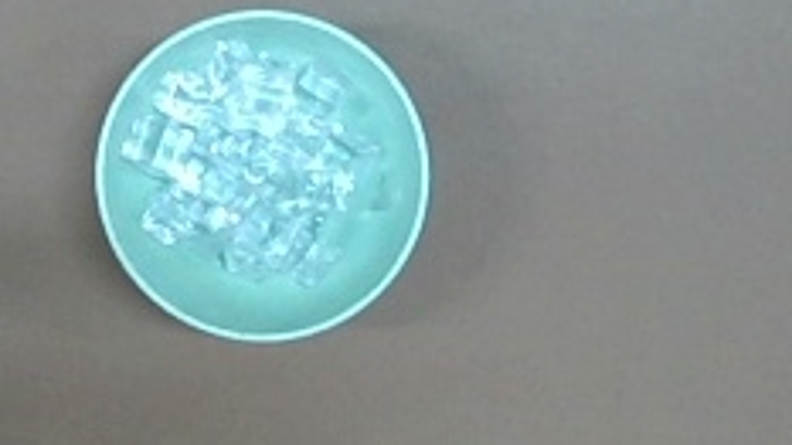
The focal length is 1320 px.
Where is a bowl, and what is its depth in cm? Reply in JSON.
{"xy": [185, 280], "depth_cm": 56.1}
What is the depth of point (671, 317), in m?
0.587
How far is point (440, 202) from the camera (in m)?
0.585
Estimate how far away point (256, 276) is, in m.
0.566
